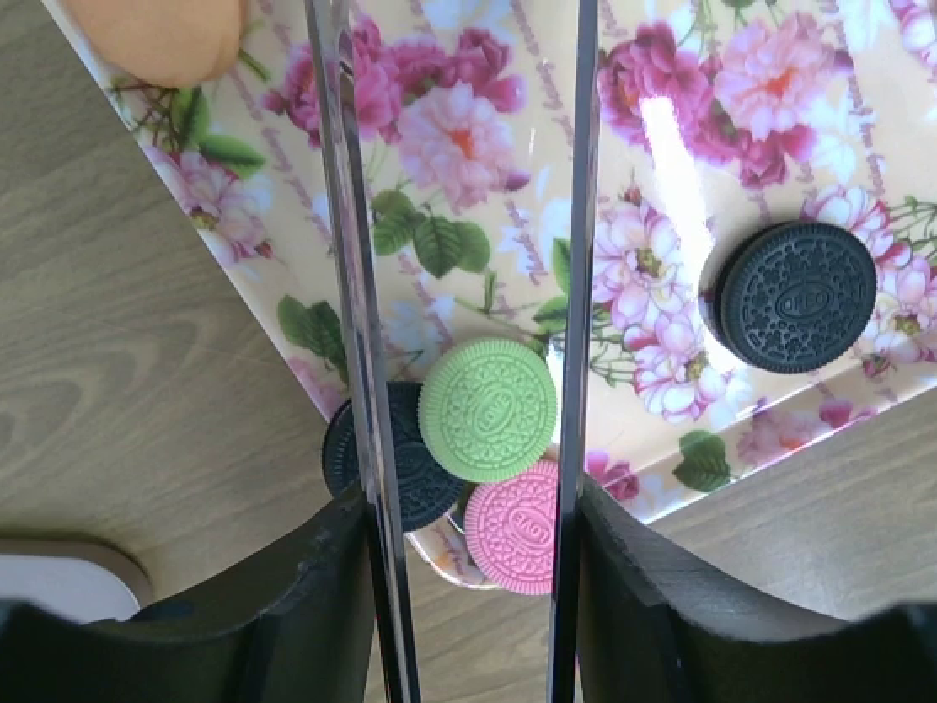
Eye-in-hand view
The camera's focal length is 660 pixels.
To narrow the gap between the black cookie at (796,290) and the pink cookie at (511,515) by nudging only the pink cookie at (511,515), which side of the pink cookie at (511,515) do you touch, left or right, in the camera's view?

left

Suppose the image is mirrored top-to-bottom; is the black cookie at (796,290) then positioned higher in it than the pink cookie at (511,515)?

no

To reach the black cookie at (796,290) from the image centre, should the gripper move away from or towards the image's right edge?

towards

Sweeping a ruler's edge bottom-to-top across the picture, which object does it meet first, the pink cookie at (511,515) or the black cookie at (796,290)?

the pink cookie

